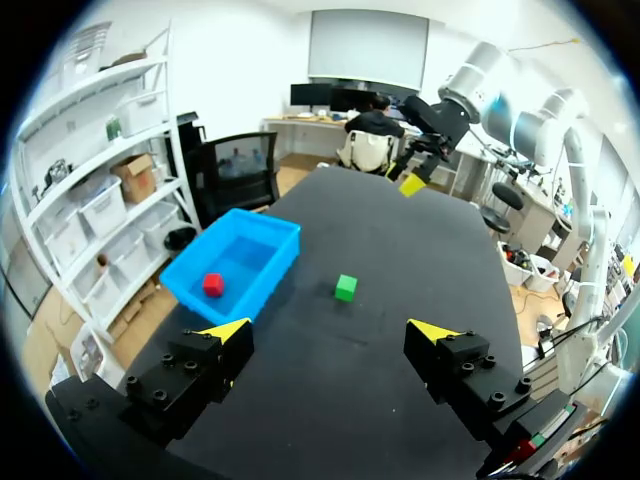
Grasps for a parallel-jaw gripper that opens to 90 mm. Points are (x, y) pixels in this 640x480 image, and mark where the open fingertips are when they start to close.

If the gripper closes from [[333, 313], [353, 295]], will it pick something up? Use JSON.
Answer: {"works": false, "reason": "finger_hits_object"}

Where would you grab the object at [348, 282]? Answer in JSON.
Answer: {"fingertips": [[331, 287], [359, 294]]}

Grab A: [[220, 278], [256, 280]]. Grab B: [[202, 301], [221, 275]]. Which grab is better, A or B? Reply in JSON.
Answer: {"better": "B", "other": "finger_hits_object"}

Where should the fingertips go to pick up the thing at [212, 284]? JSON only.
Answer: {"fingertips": [[198, 288], [233, 292]]}

